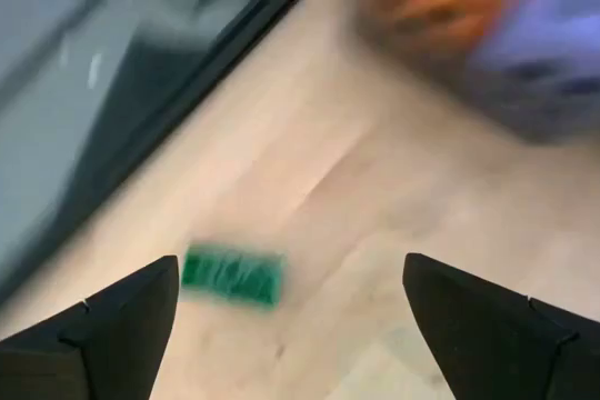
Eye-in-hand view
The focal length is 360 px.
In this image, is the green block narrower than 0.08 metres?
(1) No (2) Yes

(2) Yes

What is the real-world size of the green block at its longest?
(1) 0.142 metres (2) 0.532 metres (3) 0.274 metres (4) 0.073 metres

(4) 0.073 metres

